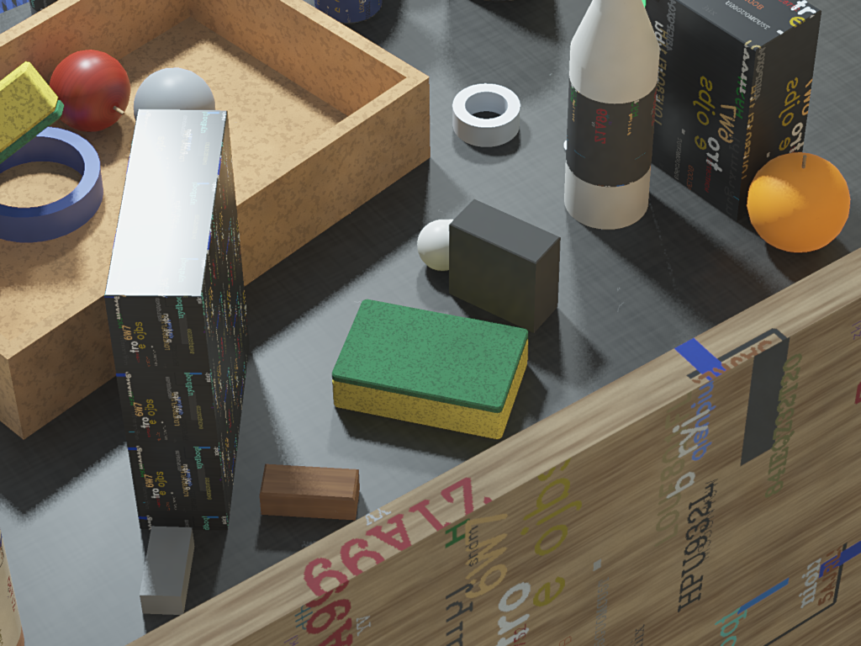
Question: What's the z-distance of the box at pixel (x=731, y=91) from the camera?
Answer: Around 1.58 m.

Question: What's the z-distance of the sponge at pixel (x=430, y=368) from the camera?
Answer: Around 1.51 m.

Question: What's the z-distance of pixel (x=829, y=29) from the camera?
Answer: Around 1.80 m.

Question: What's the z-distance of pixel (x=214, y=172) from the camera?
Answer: Around 1.38 m.

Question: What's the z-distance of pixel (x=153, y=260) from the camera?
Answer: Around 1.33 m.

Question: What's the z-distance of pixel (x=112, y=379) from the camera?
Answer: Around 1.55 m.

